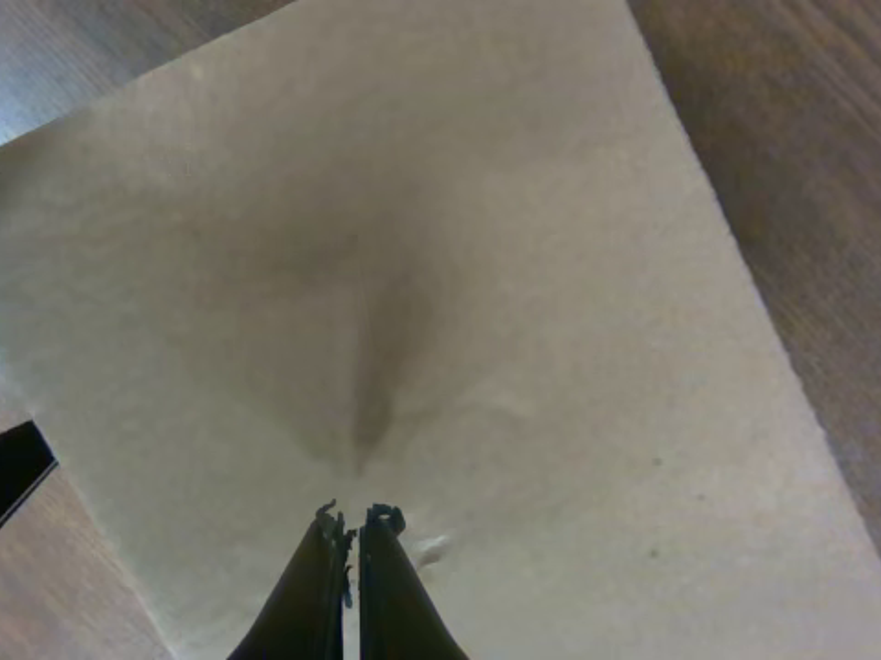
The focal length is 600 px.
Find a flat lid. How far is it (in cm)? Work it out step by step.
Position in the image: (377, 314)
Endpoints: (120, 556), (746, 267)
Size in the image = √((746 - 120)² + (556 - 267)²) = 689 px
Actual size ≈ 13.4 cm
Depth = focal length · actual size / size in the image = 600 · 13.4 / 689 = 11.7 cm
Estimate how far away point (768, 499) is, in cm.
12.1
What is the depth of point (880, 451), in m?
0.217
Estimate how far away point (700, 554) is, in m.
0.120
